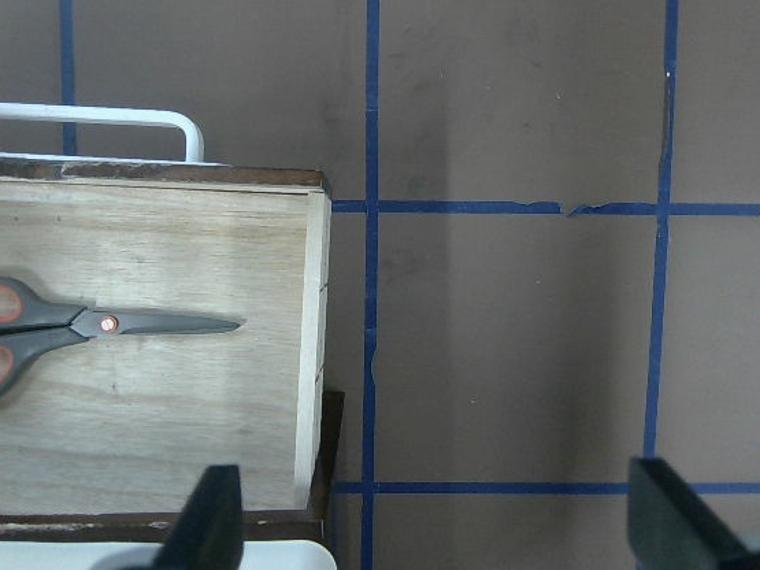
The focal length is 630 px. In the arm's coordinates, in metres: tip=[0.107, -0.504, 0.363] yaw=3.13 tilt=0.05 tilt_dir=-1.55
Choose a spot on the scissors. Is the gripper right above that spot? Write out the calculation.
Scissors: pixel (11, 324)
Going straight down, the gripper lands at: (400, 293)
Error right in the image ≈ -0.248 m
Error up in the image ≈ 0.000 m
Image right, in the arm's axes = (cos(yaw), sin(yaw)) = (cos(3.13), sin(3.13)) = (-1.000, 0.012)
Image up, in the arm's axes = (-sin(yaw), cos(yaw)) = (-0.012, -1.000)
Move = error right × image right + error up × image up = -0.248 × (-1.000, 0.012) + 0.000 × (-0.012, -1.000) = (0.248, -0.003) m
Target = tip + move = (0.107, -0.504) + (0.248, -0.003) = (0.355, -0.507) m
Length of the move = √(0.248² + (-0.003)²) = 0.248 m
Lined up (within 0.02 m)? 0.248 ≥ 0.02, so no
